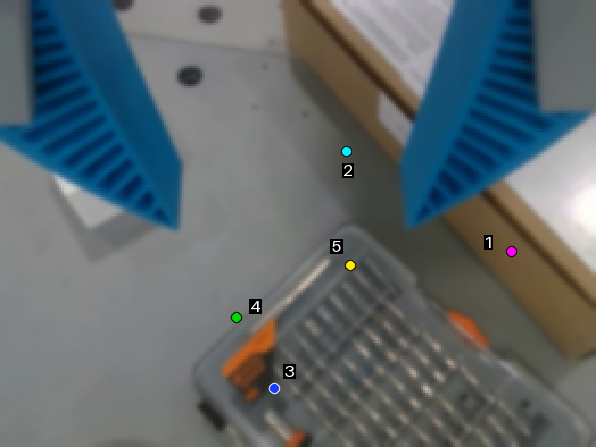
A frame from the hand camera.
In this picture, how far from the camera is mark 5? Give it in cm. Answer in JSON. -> {"value_cm": 32.8}
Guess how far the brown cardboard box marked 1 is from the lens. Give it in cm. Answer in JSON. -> {"value_cm": 31.4}
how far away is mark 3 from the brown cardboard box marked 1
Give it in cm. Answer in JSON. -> {"value_cm": 15.0}
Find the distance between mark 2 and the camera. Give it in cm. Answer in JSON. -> {"value_cm": 38.7}
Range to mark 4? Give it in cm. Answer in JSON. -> {"value_cm": 33.5}
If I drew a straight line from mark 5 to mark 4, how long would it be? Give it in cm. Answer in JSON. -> {"value_cm": 7.4}
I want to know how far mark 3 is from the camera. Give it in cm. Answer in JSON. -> {"value_cm": 29.8}
